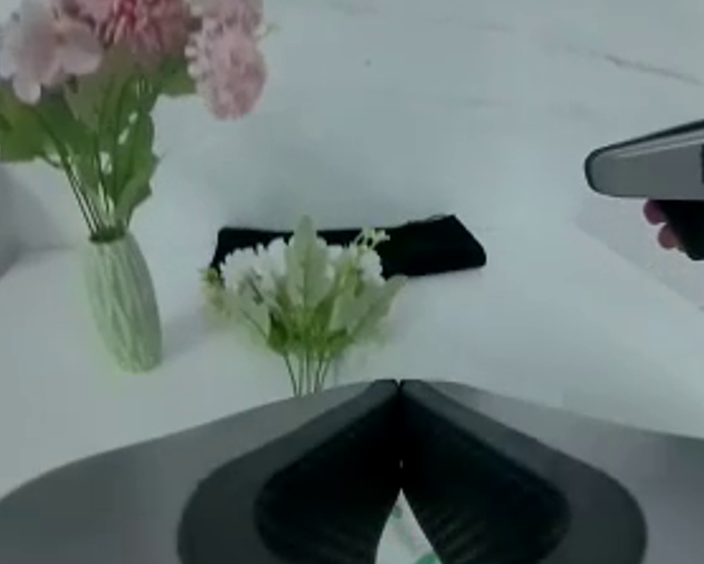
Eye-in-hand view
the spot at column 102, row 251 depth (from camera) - 10.4 in
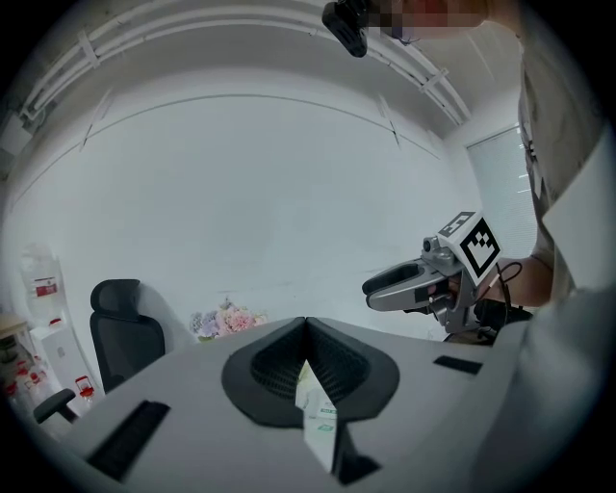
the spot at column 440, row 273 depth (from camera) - 5.5 in
